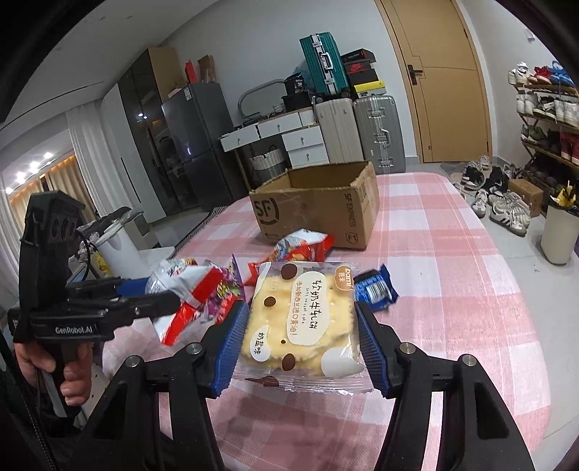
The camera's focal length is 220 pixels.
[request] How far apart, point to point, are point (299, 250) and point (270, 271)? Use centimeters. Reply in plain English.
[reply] From point (299, 250) to point (270, 271) it is 13.0 centimeters.
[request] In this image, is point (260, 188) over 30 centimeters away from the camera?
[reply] Yep
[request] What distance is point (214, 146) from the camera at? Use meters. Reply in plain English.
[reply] Point (214, 146) has a depth from the camera of 2.208 meters.
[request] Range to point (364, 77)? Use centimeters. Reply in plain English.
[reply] Along the camera's viewing axis, point (364, 77) is 154.4 centimeters out.
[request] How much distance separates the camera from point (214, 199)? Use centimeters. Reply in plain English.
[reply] The estimated depth of point (214, 199) from the camera is 265.5 centimeters.
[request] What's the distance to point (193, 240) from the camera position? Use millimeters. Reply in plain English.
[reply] The distance from the camera to point (193, 240) is 628 millimeters.
